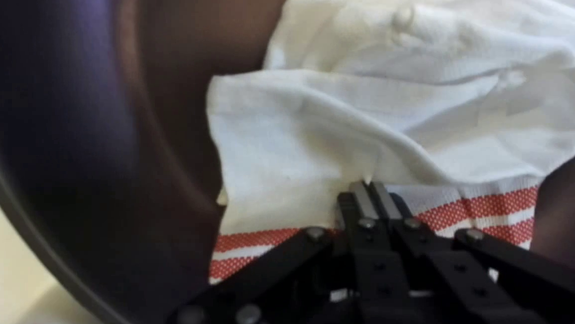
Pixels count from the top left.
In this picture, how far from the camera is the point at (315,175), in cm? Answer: about 15.5cm
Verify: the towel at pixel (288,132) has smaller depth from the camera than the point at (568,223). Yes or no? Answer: yes
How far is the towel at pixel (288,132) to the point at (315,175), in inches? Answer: about 0.8in
